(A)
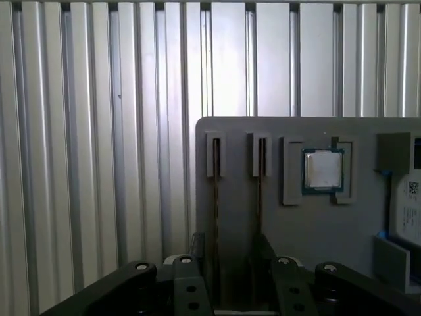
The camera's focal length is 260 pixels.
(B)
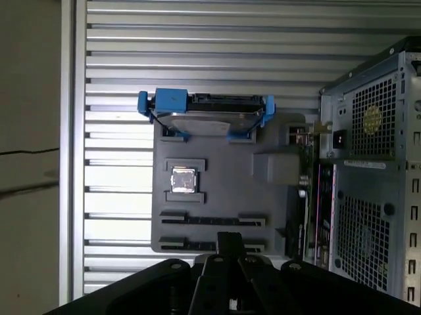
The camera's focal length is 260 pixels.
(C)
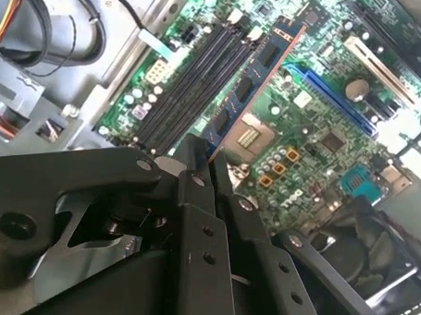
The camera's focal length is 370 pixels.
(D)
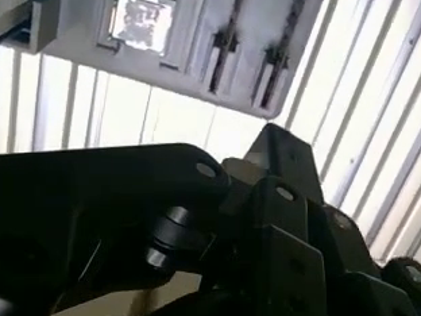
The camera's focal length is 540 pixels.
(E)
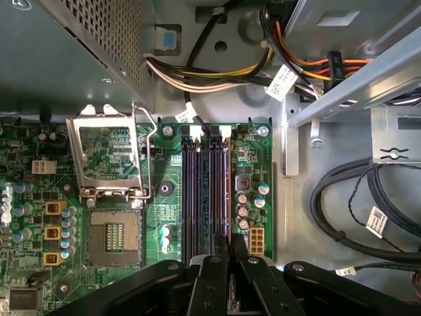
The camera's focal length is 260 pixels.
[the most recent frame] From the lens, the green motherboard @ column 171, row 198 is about 19.6 centimeters away.
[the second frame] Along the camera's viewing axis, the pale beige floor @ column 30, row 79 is 119.0 centimeters out.
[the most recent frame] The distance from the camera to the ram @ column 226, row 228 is 18.2 centimeters.
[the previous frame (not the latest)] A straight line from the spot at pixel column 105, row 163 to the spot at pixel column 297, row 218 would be 3.9 centimeters long.
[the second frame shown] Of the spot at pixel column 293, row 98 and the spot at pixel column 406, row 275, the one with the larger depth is the spot at pixel column 293, row 98.
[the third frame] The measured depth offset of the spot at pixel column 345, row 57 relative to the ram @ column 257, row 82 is 17.7 centimeters.
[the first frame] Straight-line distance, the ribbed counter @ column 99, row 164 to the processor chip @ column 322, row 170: 19.2 centimeters.
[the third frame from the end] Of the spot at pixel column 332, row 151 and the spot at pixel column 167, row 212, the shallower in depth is the spot at pixel column 167, row 212.
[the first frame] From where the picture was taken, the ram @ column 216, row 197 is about 22.2 centimeters away.
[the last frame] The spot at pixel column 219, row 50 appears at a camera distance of 21.1 centimeters.
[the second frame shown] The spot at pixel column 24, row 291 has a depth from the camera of 121.6 centimeters.
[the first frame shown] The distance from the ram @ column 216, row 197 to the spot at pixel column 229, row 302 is 9.6 centimeters.
